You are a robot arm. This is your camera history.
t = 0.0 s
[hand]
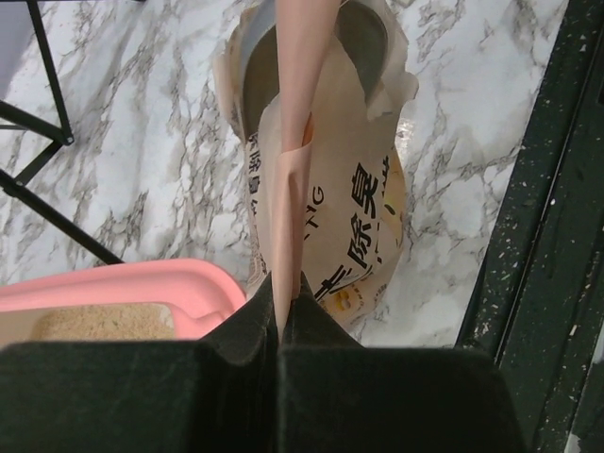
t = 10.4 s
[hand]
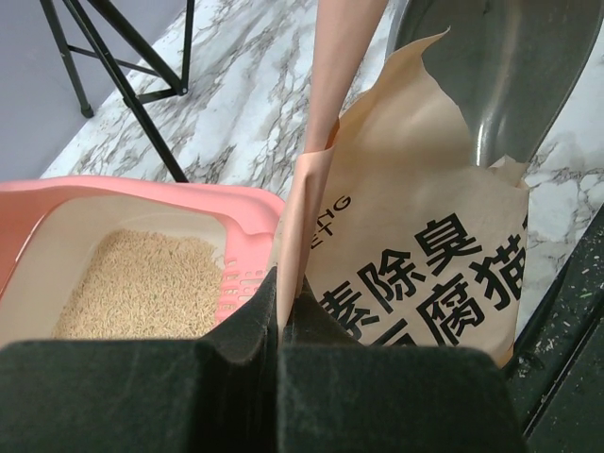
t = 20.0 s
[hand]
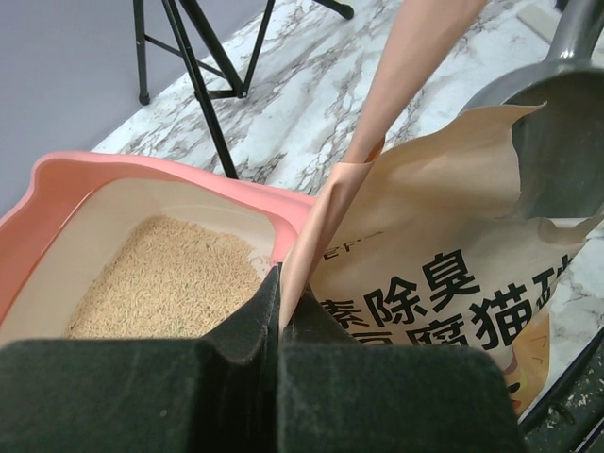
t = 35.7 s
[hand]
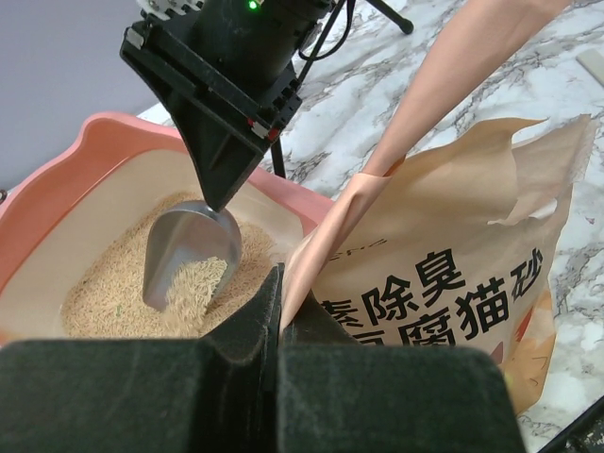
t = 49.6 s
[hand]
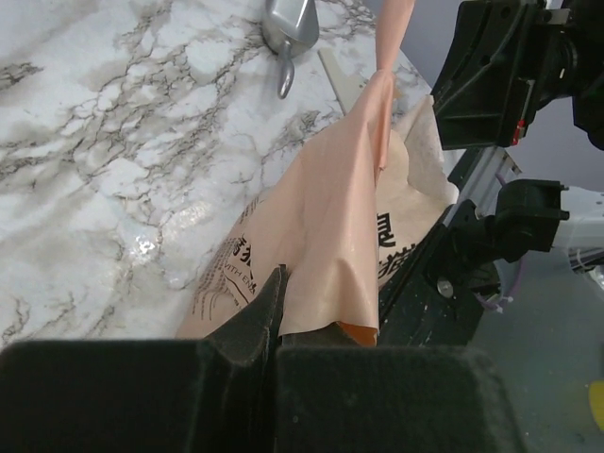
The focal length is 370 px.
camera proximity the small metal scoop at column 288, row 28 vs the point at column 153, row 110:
the point at column 153, row 110
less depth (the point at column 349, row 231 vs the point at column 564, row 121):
the point at column 349, row 231
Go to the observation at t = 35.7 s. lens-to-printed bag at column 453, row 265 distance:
16 centimeters
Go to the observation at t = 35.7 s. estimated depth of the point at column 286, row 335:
8 centimeters
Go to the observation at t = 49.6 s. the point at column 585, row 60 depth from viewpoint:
30 centimeters
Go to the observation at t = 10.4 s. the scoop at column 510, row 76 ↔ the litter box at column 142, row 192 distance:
28 centimeters
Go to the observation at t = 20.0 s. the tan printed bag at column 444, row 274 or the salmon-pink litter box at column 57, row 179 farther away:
the salmon-pink litter box
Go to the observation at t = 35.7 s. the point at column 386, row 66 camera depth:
58 centimeters
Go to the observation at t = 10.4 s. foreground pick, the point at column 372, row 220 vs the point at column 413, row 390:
the point at column 413, row 390
